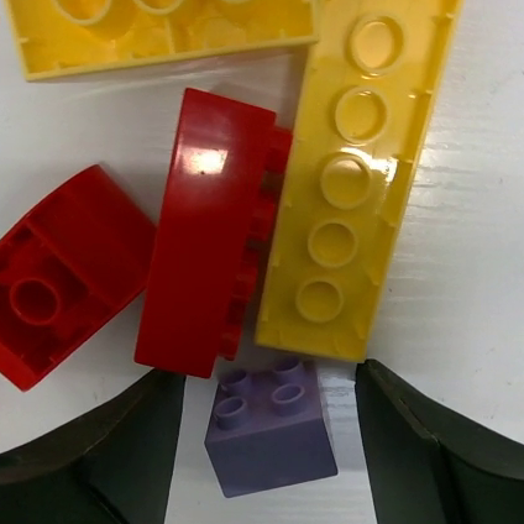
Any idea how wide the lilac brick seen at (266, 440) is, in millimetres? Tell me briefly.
To grasp the lilac brick seen at (266, 440), the gripper must open about 31 millimetres.

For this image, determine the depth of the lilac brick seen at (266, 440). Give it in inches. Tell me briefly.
The distance from the camera to the lilac brick seen at (266, 440) is 4.8 inches.

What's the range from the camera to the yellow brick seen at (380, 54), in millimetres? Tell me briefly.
The distance from the camera to the yellow brick seen at (380, 54) is 111 millimetres.

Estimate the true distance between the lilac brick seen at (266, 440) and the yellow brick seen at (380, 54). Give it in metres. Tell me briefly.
Straight-line distance, the lilac brick seen at (266, 440) to the yellow brick seen at (380, 54): 0.096 metres.

